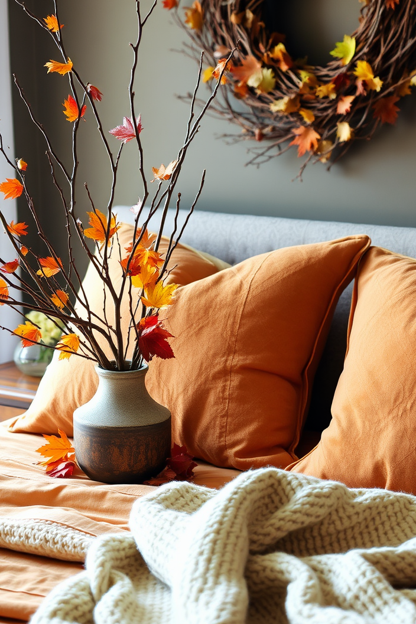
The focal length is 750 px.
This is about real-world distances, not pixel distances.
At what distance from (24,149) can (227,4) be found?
3.28ft

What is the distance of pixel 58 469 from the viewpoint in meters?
1.43

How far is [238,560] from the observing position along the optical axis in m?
0.85

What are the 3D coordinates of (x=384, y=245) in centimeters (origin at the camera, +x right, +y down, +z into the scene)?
(45, -17, 189)

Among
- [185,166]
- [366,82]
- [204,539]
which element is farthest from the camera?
[185,166]

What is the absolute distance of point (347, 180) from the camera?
2.14 metres

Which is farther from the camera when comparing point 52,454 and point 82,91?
point 82,91

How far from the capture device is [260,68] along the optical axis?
2.07 m

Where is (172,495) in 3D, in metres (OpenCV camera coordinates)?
(-0.05, 0.26, 1.06)

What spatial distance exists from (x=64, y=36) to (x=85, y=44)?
11 cm

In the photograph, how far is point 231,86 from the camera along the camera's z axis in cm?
216

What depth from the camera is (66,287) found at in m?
2.51

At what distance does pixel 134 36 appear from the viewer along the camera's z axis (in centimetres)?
244

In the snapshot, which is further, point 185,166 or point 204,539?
point 185,166

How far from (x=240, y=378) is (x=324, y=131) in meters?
0.89

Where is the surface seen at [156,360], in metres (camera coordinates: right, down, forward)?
(-0.11, 0.10, 1.60)

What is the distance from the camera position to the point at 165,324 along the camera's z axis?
1.62 m

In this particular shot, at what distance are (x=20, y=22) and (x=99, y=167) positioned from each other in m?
0.61

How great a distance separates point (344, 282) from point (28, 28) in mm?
1742

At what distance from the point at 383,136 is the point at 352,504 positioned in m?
1.30

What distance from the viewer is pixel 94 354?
4.60ft

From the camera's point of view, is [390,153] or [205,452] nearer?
[205,452]

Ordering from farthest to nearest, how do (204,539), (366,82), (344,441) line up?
1. (366,82)
2. (344,441)
3. (204,539)
